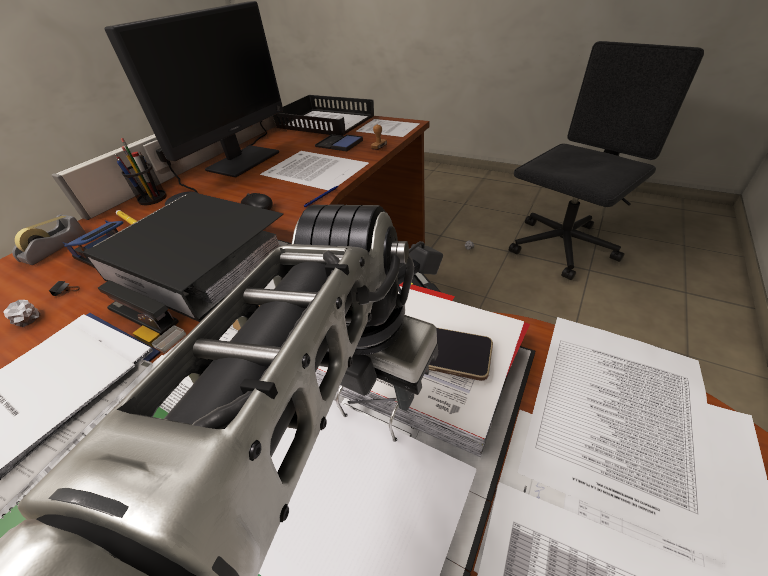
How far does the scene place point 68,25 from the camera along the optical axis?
2201 mm

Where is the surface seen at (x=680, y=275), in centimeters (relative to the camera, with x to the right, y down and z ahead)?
(142.2, -6.0, 178.3)

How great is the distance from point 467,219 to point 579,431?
192.0 centimetres

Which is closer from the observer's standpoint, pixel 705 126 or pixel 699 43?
pixel 699 43

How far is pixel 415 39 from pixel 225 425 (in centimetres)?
293.5

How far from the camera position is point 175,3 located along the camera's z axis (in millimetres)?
2664

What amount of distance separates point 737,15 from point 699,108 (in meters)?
0.408

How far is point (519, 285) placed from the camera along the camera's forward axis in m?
1.821

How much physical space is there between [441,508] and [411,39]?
2831 millimetres

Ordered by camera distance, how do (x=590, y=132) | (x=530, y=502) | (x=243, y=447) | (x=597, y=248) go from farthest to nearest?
(x=597, y=248), (x=590, y=132), (x=530, y=502), (x=243, y=447)

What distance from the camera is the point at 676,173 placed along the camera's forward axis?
223.1cm

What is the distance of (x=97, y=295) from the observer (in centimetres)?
81.2

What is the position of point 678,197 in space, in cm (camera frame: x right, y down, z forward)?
(181.7, -55.8, 229.4)

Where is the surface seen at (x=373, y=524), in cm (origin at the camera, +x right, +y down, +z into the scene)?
(-1.2, 27.3, 42.9)

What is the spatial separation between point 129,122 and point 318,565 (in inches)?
124.56

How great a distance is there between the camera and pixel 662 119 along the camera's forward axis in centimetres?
158.4

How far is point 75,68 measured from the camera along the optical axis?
2.283 m

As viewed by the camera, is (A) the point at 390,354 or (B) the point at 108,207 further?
(B) the point at 108,207

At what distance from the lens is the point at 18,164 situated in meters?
2.178

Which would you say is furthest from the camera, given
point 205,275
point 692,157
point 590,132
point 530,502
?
point 692,157

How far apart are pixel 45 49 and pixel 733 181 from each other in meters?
4.020

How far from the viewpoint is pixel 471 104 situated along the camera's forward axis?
256.8 centimetres

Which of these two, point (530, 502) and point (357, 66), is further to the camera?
point (357, 66)
